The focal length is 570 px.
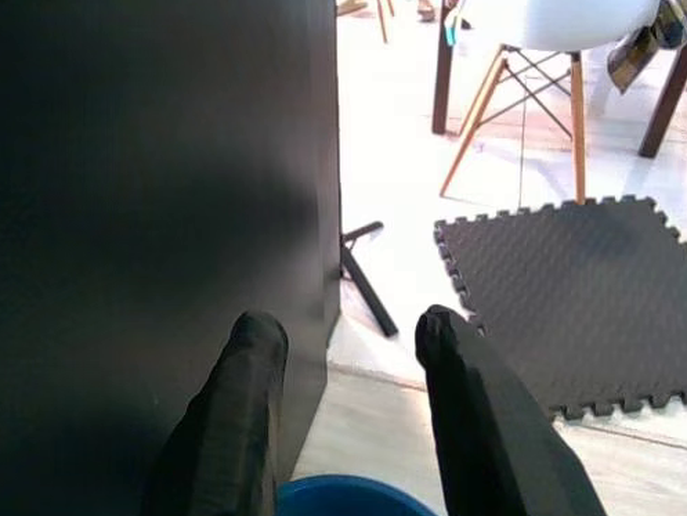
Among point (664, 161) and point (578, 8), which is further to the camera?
point (664, 161)

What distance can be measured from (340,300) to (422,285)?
0.17m

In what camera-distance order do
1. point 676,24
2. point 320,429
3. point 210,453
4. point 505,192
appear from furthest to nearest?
1. point 505,192
2. point 676,24
3. point 320,429
4. point 210,453

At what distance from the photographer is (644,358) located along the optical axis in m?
1.01

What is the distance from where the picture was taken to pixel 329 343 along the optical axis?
1050 mm

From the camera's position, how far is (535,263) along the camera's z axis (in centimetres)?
118.5

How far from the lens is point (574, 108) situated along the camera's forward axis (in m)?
1.26

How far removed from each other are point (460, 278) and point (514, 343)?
178mm

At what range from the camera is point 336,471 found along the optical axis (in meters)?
0.87

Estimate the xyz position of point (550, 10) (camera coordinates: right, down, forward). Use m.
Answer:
(0.390, -0.467, 1.082)

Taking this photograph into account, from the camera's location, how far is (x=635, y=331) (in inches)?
41.60

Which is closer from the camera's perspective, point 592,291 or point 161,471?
point 161,471

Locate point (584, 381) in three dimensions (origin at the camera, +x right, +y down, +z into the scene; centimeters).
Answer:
(40.2, 20.6, 97.7)

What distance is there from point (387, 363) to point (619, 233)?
619 mm

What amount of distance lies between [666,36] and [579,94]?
18.4cm

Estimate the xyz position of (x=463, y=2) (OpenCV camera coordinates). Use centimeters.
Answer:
(24.6, -52.5, 116.7)

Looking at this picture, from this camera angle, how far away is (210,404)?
7.4 centimetres

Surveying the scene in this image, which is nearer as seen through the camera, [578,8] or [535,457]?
[535,457]

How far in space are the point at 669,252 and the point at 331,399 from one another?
780mm

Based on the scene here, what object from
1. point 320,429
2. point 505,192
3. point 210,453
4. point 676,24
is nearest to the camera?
point 210,453

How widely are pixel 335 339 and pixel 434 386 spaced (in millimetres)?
969

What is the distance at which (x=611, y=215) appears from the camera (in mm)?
1302

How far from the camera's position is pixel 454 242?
123.3 centimetres
